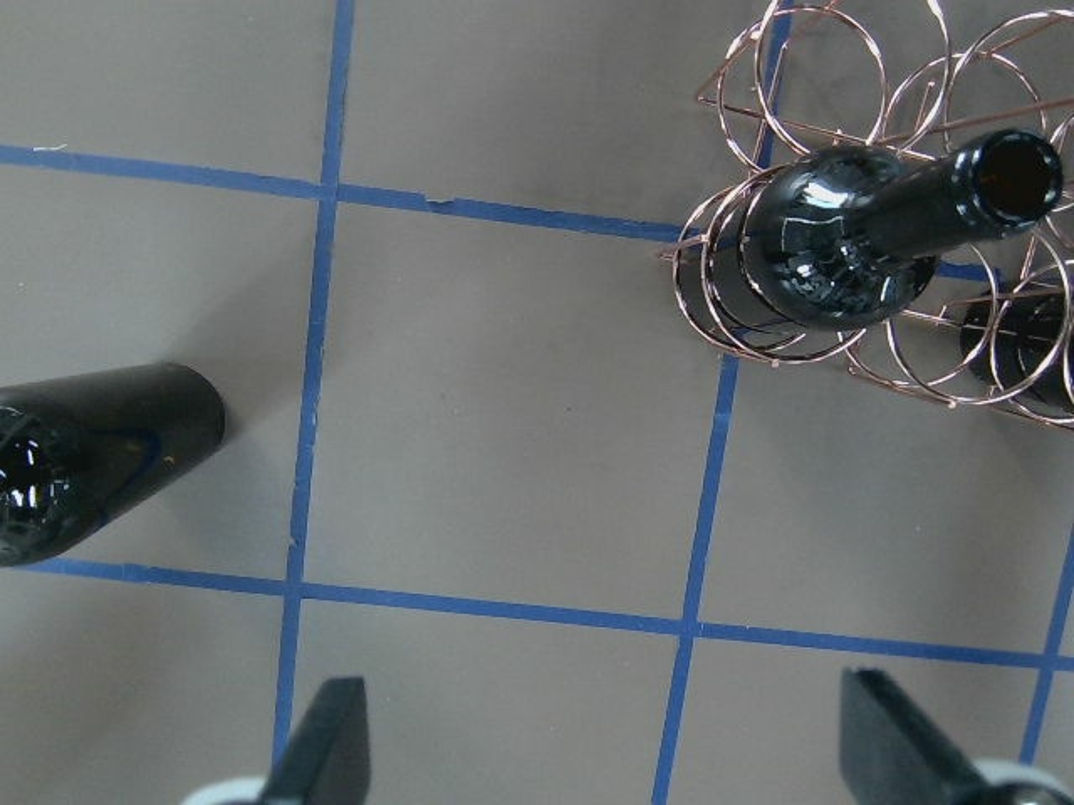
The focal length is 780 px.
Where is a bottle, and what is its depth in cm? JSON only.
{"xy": [844, 235], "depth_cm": 26.9}
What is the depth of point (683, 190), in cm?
44.8
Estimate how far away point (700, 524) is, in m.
0.476
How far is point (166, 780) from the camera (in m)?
0.487
